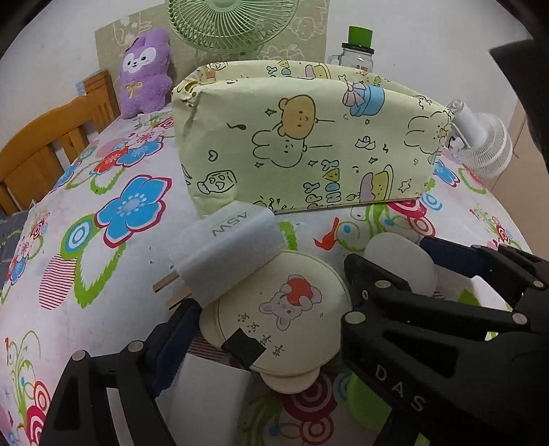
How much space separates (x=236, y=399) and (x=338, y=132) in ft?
0.446

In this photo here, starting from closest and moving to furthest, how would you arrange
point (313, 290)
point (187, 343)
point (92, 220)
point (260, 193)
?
point (187, 343)
point (313, 290)
point (260, 193)
point (92, 220)

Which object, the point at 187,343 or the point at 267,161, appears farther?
the point at 267,161

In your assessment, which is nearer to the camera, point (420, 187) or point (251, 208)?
point (251, 208)

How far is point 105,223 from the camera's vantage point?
0.162 metres

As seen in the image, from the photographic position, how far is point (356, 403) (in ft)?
0.246

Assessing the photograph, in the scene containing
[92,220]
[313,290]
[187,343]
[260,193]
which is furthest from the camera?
[92,220]

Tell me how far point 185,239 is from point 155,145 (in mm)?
225

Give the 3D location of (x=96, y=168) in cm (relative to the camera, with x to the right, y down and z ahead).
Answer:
(-26.0, -8.8, 23.9)

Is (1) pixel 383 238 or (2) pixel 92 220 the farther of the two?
(2) pixel 92 220

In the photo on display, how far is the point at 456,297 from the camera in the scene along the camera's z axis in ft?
0.384

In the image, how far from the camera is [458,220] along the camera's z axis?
0.565ft

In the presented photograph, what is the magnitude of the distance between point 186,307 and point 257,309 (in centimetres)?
3.6

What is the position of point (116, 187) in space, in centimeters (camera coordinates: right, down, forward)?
(-17.6, -4.4, 19.9)

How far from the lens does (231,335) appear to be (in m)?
0.097

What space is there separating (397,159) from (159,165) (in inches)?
9.31

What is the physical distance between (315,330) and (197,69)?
22.4cm

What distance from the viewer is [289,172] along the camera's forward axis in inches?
5.21

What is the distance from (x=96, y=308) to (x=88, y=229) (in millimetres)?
91

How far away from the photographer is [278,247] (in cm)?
11.9

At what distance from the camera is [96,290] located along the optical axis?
4.59 inches

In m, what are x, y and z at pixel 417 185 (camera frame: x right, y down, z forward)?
(0.126, -0.036, 0.165)

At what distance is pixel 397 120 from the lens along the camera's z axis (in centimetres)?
11.5
